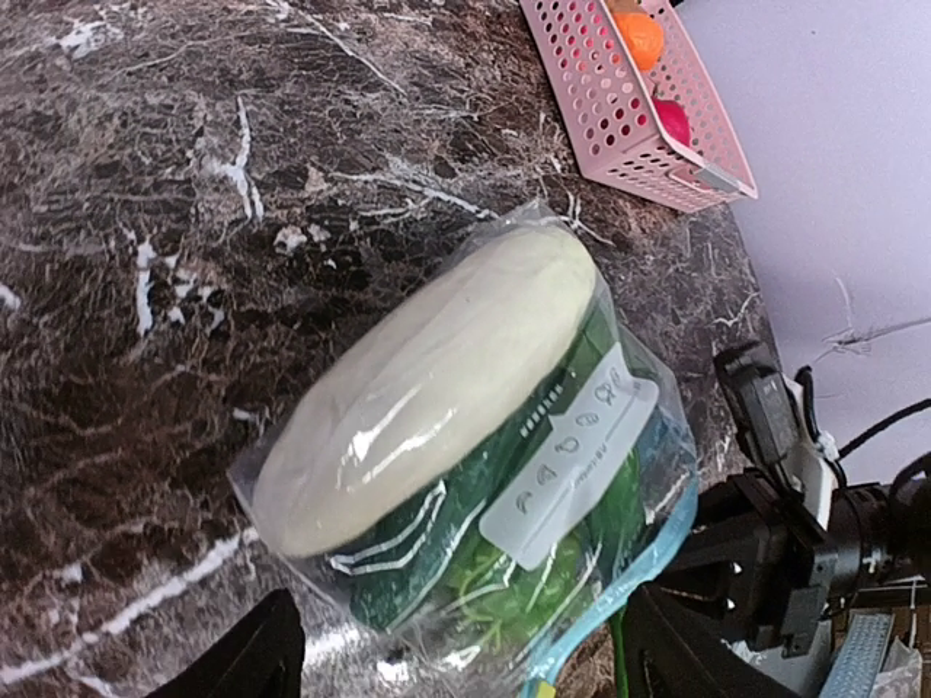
<question>left or right of the gripper, the white label near (570,471)?</question>
<answer>For the white label near (570,471), it's right.</answer>
<question>Euclidean distance, fingertips → the pale gourd in cm?</question>
<answer>9 cm, roughly.</answer>
<question>Along the gripper's pointing direction, would the white label near (570,471) lie beyond a 4.8 cm advance?</question>
<answer>yes</answer>
